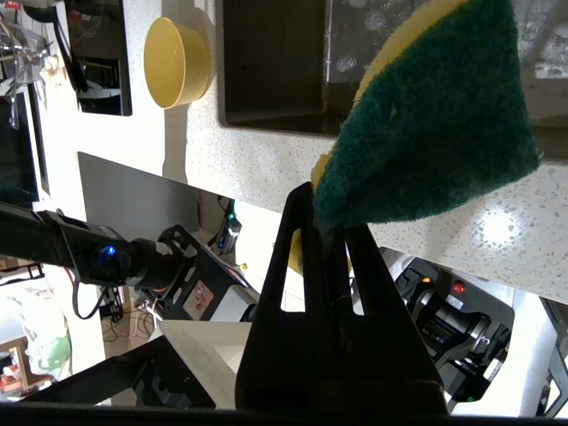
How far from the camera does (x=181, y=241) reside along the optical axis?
0.72 meters

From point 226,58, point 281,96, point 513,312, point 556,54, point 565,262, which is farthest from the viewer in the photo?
point 513,312

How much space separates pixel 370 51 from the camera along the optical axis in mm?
582

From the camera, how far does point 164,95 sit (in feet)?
1.89

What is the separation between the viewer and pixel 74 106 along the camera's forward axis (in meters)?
0.98

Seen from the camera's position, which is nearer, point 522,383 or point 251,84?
point 251,84

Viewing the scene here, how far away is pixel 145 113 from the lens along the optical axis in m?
0.71

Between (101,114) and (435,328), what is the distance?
1.00 meters

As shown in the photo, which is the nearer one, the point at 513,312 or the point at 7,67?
the point at 513,312

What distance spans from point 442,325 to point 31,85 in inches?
53.33

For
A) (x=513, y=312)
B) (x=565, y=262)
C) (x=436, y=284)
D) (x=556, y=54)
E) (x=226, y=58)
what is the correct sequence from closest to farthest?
(x=565, y=262) < (x=556, y=54) < (x=226, y=58) < (x=513, y=312) < (x=436, y=284)

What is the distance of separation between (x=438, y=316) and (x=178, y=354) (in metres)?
0.88

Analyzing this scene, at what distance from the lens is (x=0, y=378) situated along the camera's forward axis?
3.98 meters

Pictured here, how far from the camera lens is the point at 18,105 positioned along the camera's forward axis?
1120mm

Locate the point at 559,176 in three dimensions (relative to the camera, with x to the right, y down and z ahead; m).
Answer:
(0.193, -0.026, 0.265)

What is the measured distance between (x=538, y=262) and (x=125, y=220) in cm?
134.7

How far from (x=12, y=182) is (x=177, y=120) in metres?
0.96

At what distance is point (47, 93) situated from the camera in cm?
110.5

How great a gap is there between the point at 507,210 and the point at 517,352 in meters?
0.77

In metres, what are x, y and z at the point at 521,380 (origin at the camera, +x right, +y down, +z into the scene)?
(0.558, 0.393, 0.888)

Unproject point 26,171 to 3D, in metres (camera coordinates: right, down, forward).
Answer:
(-0.855, -0.137, 1.259)

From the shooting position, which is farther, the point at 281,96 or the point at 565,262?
the point at 281,96

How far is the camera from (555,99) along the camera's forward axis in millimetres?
428
